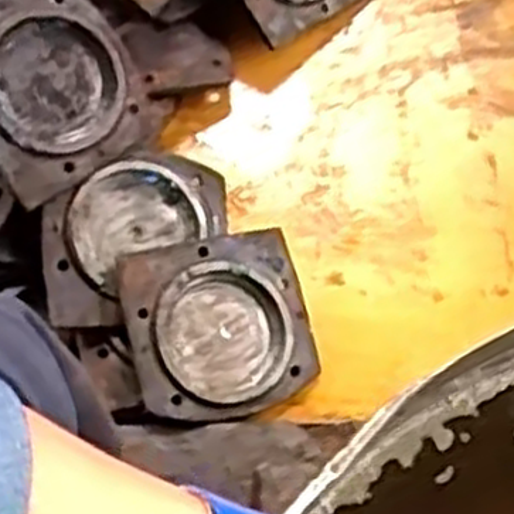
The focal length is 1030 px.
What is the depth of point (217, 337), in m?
0.81
